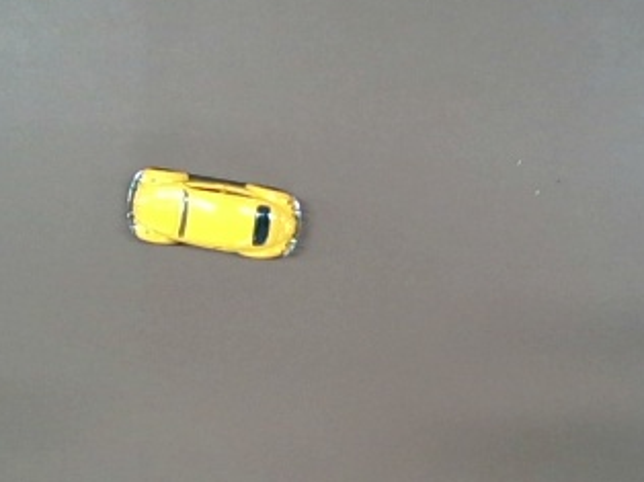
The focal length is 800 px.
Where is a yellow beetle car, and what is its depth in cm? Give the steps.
Location: (173, 206)
Opposite edges: (129, 201), (299, 226)
Size in pixels = sqrt((299 - 129)^2 + (226 - 201)^2) = 172 px
Real size ≈ 11.0 cm
Distance = focal length * real size / size in pixels = 800 * 11.0 / 172 = 51.2 cm
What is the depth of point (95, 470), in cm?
56.6
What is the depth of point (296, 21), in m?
0.506
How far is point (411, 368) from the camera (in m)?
0.549
